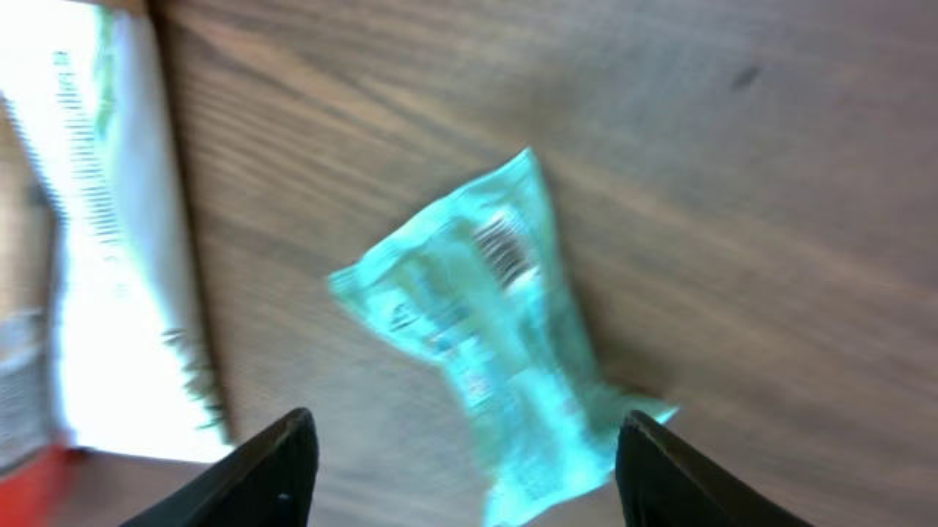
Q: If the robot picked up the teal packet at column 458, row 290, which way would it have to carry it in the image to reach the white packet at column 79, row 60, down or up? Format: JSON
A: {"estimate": "up"}
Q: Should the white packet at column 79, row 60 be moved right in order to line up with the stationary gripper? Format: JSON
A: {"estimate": true}
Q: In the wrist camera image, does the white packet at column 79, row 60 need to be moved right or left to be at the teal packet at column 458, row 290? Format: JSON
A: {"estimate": "right"}
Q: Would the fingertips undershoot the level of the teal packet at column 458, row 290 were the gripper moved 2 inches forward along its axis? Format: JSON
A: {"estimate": true}
